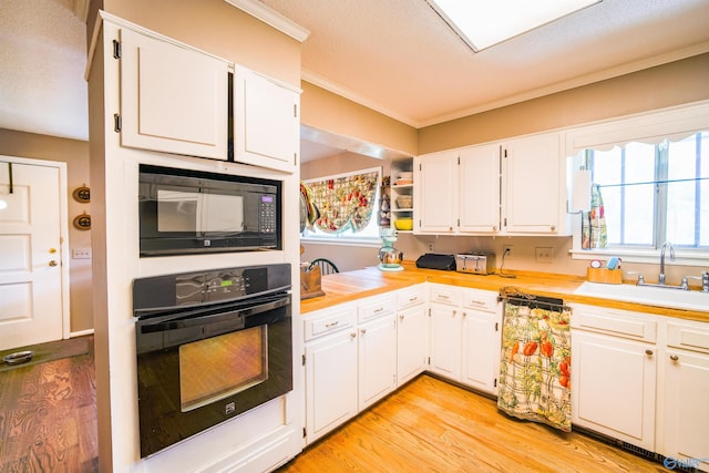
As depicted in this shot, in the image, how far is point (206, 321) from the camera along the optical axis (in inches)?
52.1

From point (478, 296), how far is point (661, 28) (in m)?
1.97

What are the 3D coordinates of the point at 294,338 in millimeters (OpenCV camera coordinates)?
(-338, 570, 1695)

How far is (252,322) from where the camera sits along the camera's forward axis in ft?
4.89

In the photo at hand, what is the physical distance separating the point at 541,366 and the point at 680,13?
220 cm

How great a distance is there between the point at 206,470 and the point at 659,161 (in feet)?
11.5

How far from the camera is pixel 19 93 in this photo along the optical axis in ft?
8.18

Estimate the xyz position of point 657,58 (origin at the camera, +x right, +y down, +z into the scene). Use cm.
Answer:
(205, -121, 205)

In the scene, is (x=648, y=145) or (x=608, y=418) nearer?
(x=608, y=418)

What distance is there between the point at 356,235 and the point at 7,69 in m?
3.73

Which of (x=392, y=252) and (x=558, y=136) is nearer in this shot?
(x=558, y=136)

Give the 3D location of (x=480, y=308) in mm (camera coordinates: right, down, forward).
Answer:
(992, 568, 2391)

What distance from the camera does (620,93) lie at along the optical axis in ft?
7.32

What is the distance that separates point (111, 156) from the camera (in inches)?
44.6

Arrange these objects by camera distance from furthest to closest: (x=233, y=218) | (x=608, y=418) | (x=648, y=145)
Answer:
(x=648, y=145), (x=608, y=418), (x=233, y=218)

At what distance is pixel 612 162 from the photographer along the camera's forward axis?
2482mm

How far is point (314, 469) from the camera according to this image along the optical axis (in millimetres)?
1729

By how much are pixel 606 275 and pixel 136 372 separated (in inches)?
117

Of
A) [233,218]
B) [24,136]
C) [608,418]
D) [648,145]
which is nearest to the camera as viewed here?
[233,218]

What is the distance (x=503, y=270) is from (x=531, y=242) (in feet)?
1.19

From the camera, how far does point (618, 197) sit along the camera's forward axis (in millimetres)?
2455

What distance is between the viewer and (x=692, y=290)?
1996 millimetres
